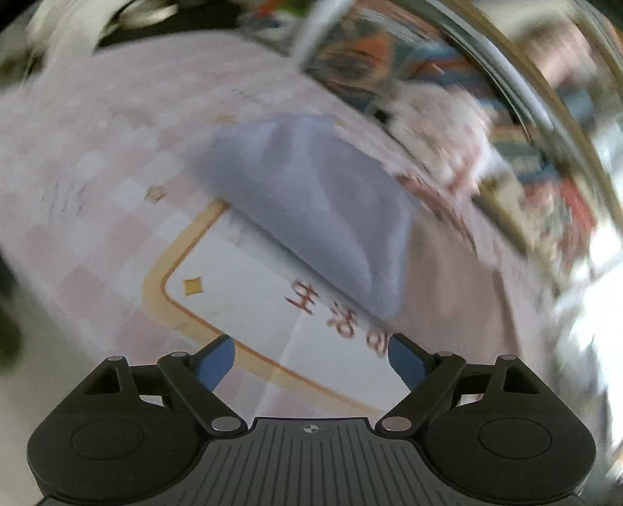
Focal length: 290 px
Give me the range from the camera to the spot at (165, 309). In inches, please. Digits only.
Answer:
7.0
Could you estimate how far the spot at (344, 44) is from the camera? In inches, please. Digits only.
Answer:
17.2
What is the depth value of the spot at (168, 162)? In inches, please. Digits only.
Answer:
9.6
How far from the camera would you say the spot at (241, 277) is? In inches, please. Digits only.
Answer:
8.6
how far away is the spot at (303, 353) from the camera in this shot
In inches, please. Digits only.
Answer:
8.3
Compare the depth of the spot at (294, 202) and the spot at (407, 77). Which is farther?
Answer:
spot at (407, 77)
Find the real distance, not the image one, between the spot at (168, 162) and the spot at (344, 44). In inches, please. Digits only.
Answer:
17.1
